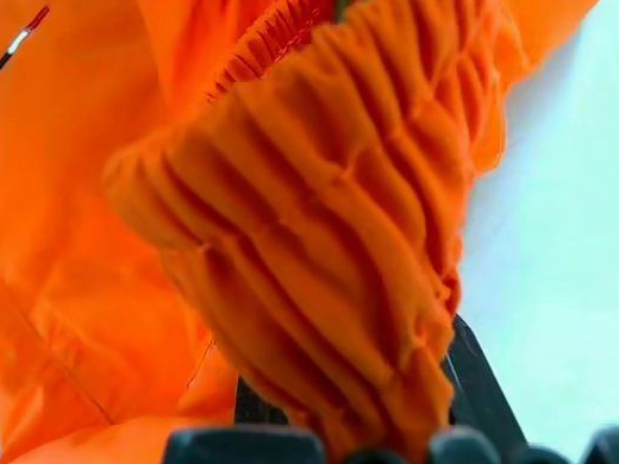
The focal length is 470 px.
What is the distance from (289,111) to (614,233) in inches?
6.92

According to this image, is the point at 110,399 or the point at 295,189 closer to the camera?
the point at 295,189

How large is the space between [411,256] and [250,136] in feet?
0.11

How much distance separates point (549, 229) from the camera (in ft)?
0.64

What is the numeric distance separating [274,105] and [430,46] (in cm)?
2.9

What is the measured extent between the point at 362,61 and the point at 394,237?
0.03m

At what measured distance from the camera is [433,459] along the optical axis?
57 millimetres

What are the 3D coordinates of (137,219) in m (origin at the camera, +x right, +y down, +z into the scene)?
(-0.030, -0.002, 0.082)

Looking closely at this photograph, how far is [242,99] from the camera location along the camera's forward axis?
7.5 cm

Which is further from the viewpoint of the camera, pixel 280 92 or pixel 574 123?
pixel 574 123

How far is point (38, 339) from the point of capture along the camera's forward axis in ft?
0.51

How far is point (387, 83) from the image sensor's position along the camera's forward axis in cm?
7.8

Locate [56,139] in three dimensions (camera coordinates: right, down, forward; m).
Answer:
(-0.088, -0.032, 0.162)

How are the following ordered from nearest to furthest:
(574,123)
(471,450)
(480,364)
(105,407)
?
(471,450), (480,364), (105,407), (574,123)

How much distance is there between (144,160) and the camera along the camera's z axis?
3.08 inches

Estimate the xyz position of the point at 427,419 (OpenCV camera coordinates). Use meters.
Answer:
(0.018, 0.028, 0.072)

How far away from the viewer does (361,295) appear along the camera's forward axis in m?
0.08

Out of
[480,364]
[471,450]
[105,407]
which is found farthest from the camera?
[105,407]

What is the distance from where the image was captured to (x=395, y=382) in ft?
0.24

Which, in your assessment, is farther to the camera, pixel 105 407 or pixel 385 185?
pixel 105 407

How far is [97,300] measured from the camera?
154 millimetres

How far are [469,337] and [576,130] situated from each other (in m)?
0.16
